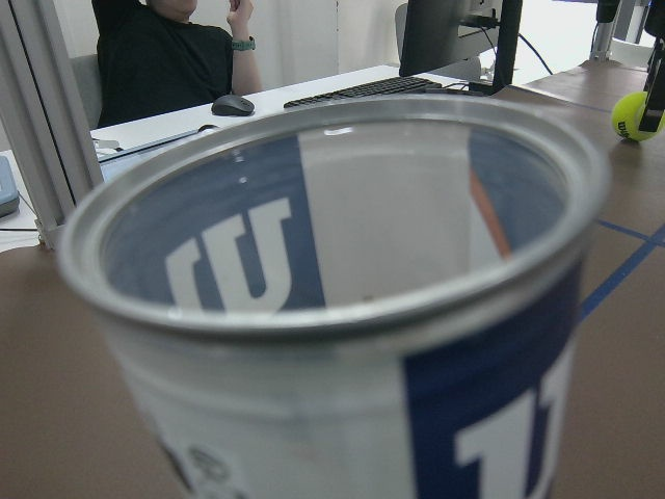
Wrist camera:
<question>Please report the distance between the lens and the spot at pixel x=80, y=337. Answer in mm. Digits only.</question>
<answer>357</answer>
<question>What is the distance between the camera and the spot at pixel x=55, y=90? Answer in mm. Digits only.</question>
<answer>404</answer>
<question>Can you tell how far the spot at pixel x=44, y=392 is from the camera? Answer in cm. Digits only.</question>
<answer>31.4</answer>
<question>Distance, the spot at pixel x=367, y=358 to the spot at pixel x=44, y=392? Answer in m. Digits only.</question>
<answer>0.318</answer>
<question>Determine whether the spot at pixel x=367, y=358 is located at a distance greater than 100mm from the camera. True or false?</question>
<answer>False</answer>
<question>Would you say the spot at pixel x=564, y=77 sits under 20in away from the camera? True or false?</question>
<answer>False</answer>
